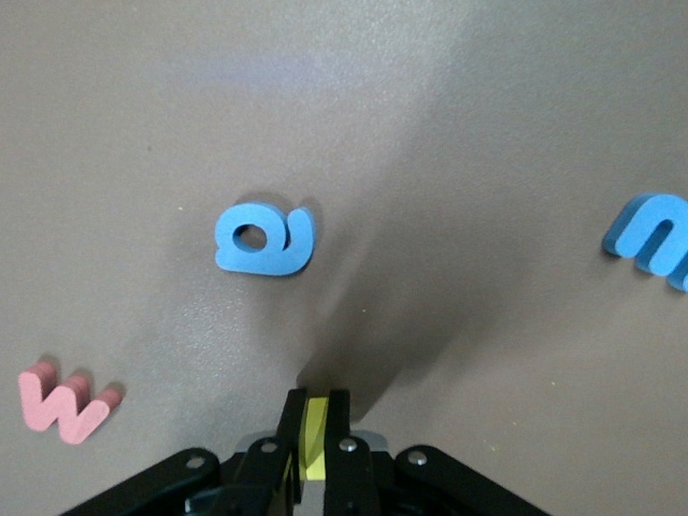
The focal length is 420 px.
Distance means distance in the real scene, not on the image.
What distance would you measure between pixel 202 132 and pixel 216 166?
12 millimetres

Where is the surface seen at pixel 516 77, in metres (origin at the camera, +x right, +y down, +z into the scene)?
(0.054, -0.057, 0.130)

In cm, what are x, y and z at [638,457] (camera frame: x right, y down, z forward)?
(11.4, 7.7, 16.1)

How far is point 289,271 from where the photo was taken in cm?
14.0

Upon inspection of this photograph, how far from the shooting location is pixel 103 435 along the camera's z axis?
0.168 meters

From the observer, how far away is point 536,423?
0.160 m

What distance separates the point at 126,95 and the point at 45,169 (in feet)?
0.130

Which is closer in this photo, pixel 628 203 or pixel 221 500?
pixel 221 500

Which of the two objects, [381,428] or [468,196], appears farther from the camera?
[381,428]

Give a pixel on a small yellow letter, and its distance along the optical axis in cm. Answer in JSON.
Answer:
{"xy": [314, 439], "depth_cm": 13.9}

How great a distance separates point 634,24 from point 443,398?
13.8cm

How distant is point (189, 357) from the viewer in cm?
15.8

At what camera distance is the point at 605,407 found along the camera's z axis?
0.157 meters

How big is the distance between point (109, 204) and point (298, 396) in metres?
0.096

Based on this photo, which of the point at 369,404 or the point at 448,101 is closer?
the point at 448,101

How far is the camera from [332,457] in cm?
11.2

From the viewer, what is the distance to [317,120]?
0.136 meters

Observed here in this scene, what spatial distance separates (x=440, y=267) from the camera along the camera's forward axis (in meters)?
0.146
